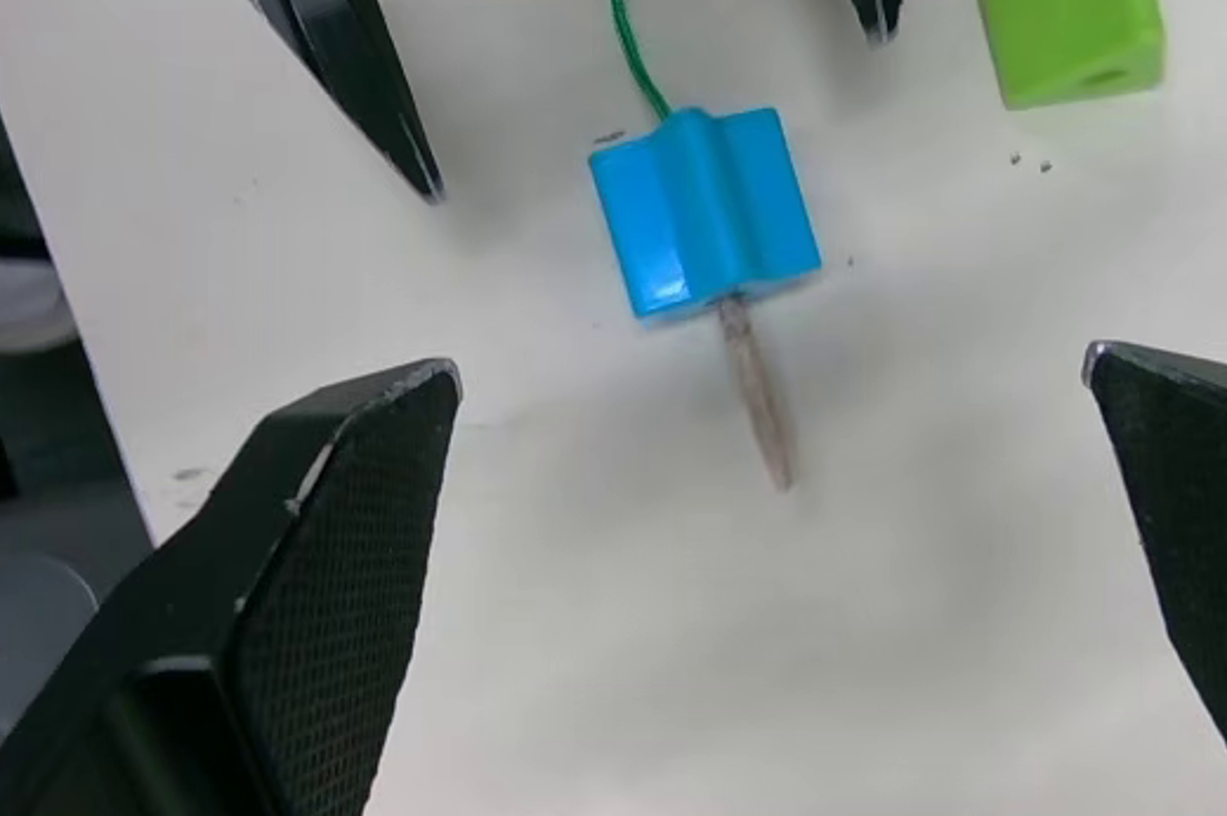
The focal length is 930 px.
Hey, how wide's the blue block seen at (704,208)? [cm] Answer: Best guess: 3.2 centimeters.
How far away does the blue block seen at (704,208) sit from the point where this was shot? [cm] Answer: Estimated at 15.2 centimeters.
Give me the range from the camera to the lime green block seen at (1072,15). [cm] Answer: Close to 16.4 centimeters.
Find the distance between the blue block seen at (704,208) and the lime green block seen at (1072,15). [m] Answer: The distance is about 0.076 meters.
